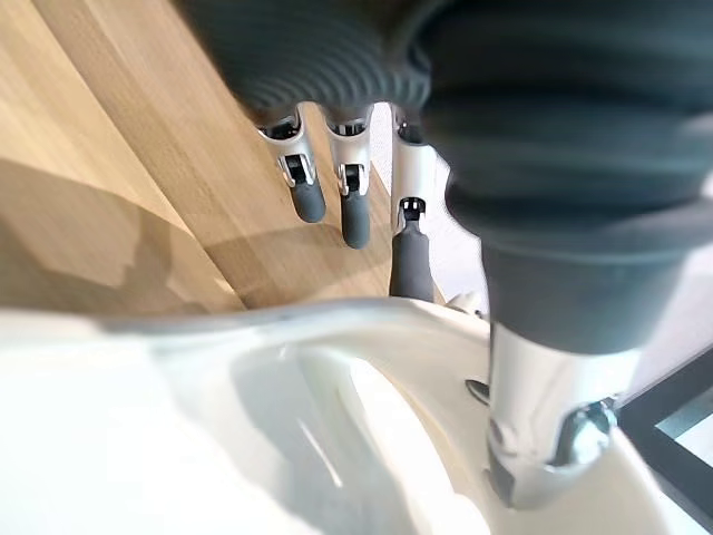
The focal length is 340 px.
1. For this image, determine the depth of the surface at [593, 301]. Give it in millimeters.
The depth is 47 millimeters.
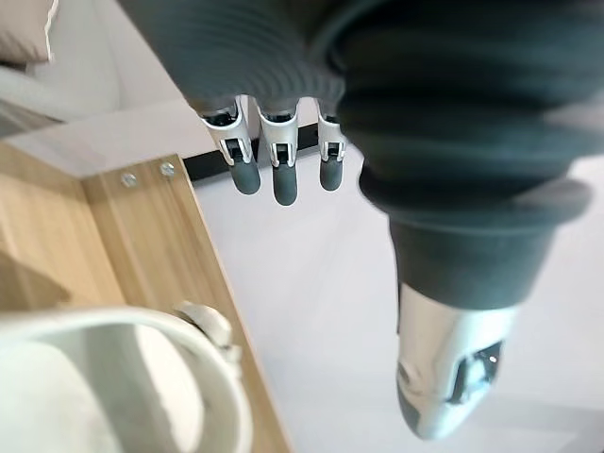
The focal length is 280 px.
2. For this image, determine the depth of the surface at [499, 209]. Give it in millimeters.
The depth is 52 millimeters.
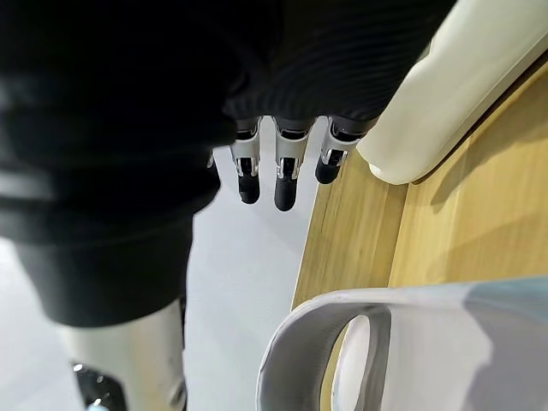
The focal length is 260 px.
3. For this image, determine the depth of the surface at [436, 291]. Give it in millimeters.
The depth is 61 millimeters.
